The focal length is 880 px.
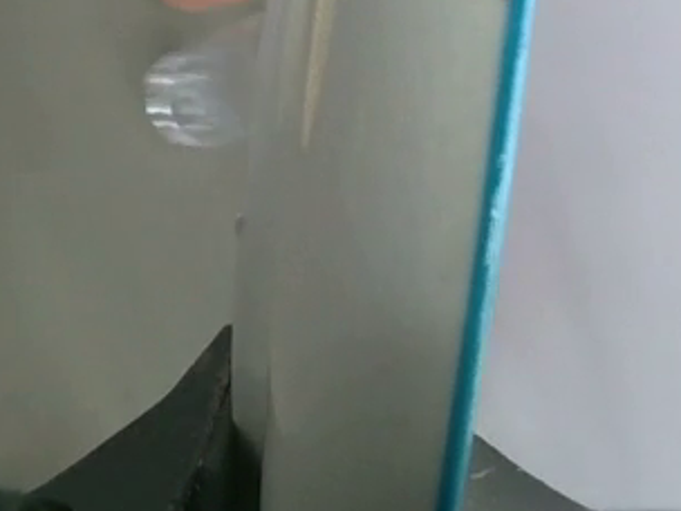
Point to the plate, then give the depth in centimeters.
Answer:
[397,142], 6.4 centimeters

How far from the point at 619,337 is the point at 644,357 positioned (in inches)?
1.09

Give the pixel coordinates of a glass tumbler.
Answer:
(196,101)

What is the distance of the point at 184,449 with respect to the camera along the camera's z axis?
0.091 m

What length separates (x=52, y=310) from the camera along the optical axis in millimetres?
492

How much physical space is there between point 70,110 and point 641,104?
0.450 metres

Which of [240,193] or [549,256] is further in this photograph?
[549,256]

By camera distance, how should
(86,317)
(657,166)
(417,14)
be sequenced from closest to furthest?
(417,14) < (86,317) < (657,166)

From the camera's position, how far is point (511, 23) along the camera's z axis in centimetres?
6.2

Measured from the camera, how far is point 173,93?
61.5cm

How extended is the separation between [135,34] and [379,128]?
1.878ft

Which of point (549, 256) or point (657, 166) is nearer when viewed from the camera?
point (657, 166)

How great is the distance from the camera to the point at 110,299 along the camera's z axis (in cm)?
53.6

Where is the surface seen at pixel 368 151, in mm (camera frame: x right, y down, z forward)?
(2, -8, 65)

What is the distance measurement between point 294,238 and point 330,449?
1.7 centimetres

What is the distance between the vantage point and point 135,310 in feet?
1.824

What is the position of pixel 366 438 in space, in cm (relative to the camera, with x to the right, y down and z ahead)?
(0.2, 1.4, 6.8)

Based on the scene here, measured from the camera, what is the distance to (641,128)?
0.721m

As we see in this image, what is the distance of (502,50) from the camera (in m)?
0.062
